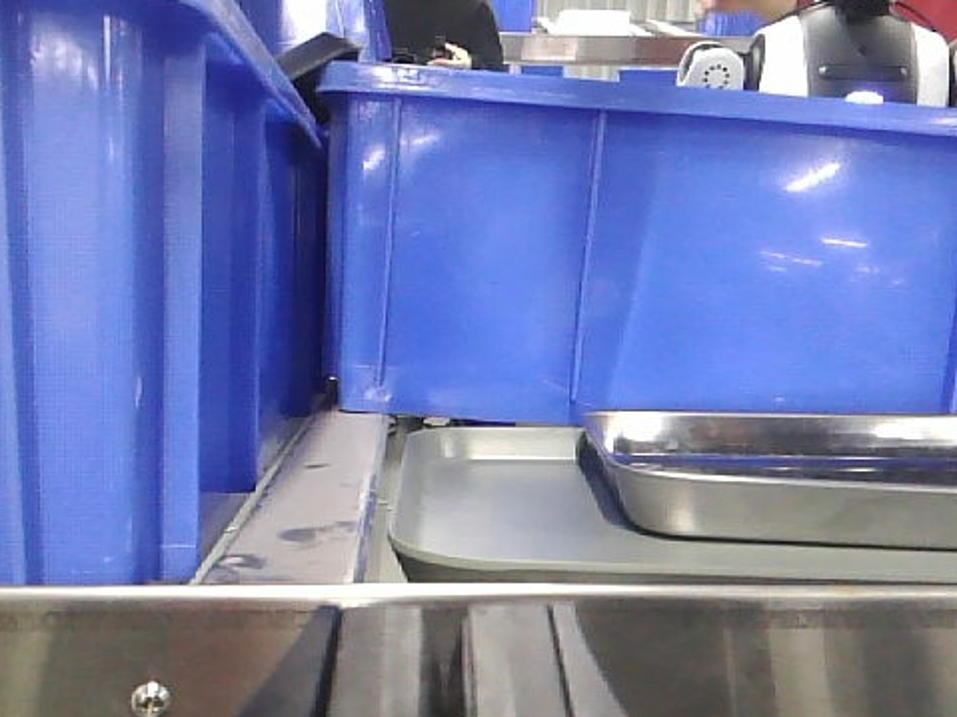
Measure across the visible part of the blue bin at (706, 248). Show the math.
Physical size ≈ 16.1 cm
Edge pixels: (698, 408), (714, 90)
Size in pixels = √((714 − 698)² + (408 − 90)²) = 318 px
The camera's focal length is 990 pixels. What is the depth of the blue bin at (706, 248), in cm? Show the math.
Depth = focal length × physical size ÷ size in pixels = 990 × 16.1 ÷ 318 = 50.1 cm
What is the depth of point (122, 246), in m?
0.231
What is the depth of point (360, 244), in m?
0.499
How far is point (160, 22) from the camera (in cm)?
23.2
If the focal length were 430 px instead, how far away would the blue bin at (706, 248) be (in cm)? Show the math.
Depth = focal length × physical size ÷ size in pixels = 430 × 16.1 ÷ 318 = 21.8 cm
